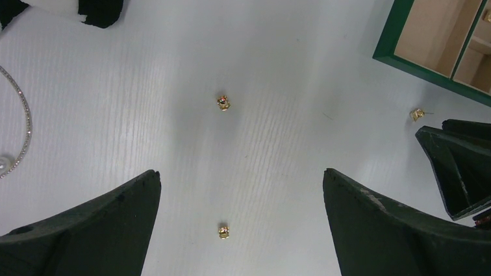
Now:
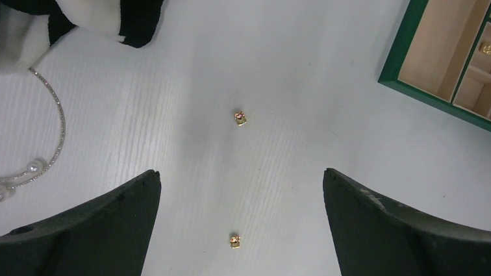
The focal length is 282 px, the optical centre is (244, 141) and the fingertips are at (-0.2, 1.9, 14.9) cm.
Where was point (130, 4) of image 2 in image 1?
out of view
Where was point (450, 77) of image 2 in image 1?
[450, 50]
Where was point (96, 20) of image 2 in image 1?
out of view
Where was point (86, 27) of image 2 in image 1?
[39, 6]
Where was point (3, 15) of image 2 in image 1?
out of view
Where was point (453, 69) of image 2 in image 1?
[454, 40]
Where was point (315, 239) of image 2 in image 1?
[307, 226]
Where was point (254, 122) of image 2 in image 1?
[239, 106]
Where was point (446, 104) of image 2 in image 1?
[445, 79]
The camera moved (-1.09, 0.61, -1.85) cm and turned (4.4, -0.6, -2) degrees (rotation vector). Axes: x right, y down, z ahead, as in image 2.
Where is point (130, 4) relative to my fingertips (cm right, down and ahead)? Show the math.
Match in image 1: out of view, so can't triangulate
Estimated depth ≈ 21.1 cm
Right of the camera = (x - centre x) * depth / focal length = (130 - 244) * 21.1 / 282 = -8.5 cm
Down from the camera = (y - centre y) * depth / focal length = (4 - 141) * 21.1 / 282 = -10.3 cm
From the fingertips = (right, down, depth) - fingertips = (-8.5, -10.3, 21.1) - (-0.2, 1.9, 14.9) = (-8.3, -12.2, 6.2) cm
Between the fingers? no
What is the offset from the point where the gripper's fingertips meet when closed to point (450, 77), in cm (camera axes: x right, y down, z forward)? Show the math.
Match in image 1: (450, 50)
Lens distortion: small
Corrected for the turn = (450, 50) rotated by (-4.4, 0.6, 2) degrees = (453, 80)
Shift in x = 453 - 450 = 3 px, too small to triangulate
Estimated depth ≈ 27.4 cm
Right of the camera ≈ 20.3 cm
Down from the camera ≈ -6.3 cm
From the fingertips = (right, down, depth) - fingertips = (20.3, -6.3, 27.4) - (-0.2, 1.9, 14.9) = (20.5, -8.2, 12.5) cm
Between the fingers? no
